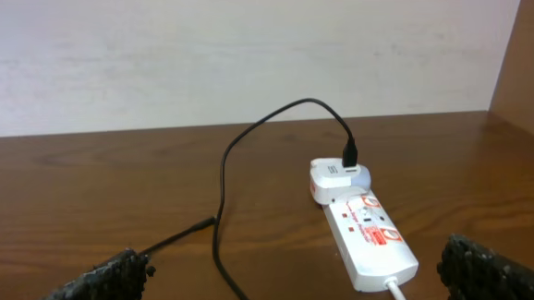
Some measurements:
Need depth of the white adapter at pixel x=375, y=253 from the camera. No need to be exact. 28 cm.
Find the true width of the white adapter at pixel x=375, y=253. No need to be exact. 6 cm.
